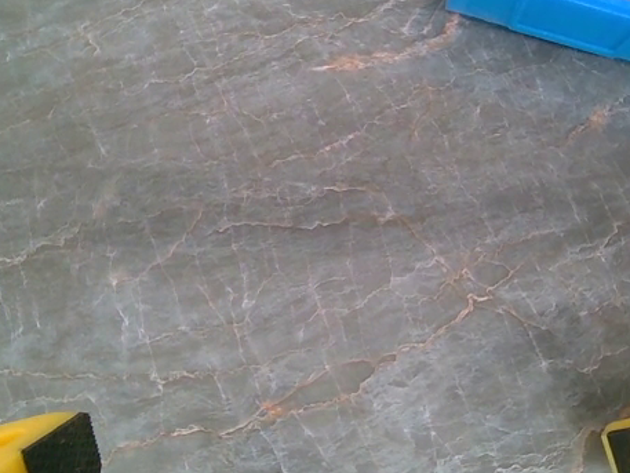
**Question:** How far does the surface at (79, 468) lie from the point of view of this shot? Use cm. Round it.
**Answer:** About 9cm from the camera.

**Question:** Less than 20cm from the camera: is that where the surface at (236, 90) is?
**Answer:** no

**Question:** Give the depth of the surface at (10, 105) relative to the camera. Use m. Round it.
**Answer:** Somewhere near 0.31m.

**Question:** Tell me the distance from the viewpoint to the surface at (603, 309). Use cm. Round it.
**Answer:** Its depth is about 30cm.

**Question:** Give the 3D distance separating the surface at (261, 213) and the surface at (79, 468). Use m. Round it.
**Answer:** The distance is about 0.22m.

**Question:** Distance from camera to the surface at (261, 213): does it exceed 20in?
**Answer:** no

